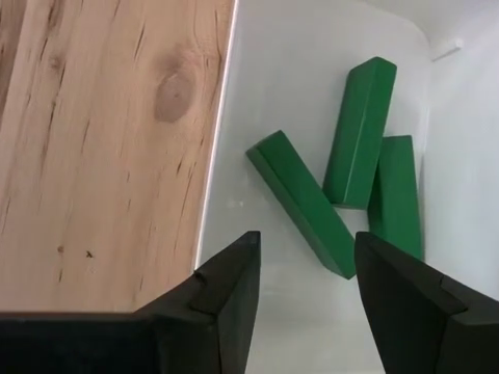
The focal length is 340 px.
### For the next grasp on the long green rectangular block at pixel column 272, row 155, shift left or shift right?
left

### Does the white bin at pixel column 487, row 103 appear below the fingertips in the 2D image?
no

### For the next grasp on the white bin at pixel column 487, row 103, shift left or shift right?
right

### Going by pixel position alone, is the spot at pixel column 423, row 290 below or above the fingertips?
below

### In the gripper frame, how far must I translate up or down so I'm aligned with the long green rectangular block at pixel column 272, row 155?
up by 1.8cm

